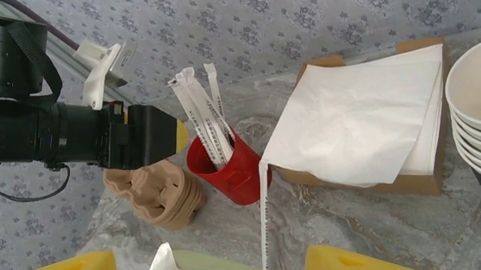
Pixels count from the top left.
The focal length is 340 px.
(1) Relative to the napkin box @ [427, 185], is the camera's pointing error a rightward one?
(a) yes
(b) no
Solution: b
(2) Rotating the image by a half turn, which half holds the napkin box @ [427, 185], right or left?
(a) right
(b) left
Solution: b
